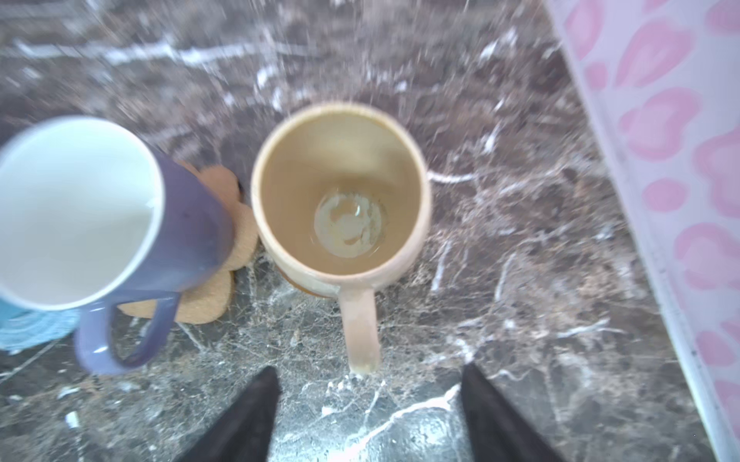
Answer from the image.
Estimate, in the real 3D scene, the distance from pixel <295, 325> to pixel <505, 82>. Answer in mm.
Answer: 284 mm
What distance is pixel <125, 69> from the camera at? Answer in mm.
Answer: 239 mm
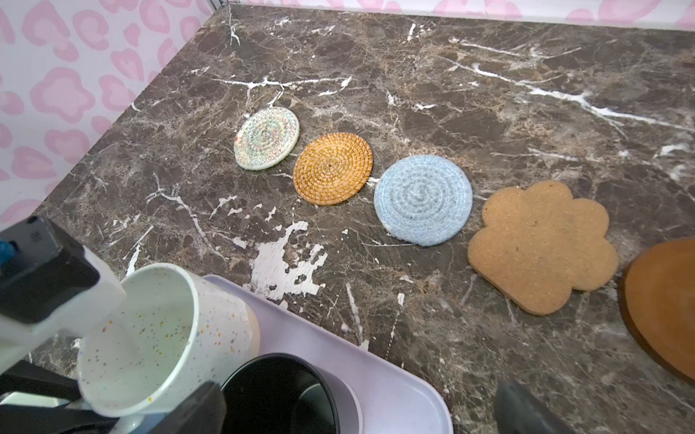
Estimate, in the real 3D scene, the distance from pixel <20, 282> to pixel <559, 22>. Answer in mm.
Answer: 562 mm
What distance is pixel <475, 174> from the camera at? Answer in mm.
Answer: 318 mm
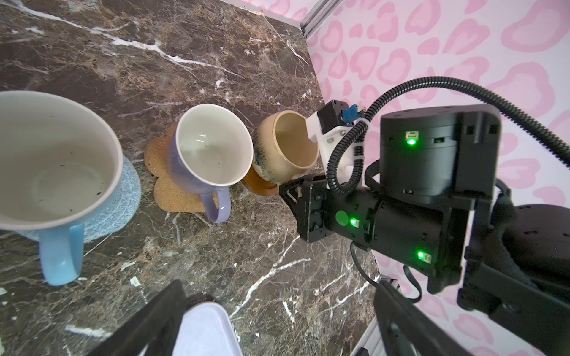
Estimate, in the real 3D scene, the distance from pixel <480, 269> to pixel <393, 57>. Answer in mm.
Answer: 488 mm
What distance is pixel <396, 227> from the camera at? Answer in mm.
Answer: 165 mm
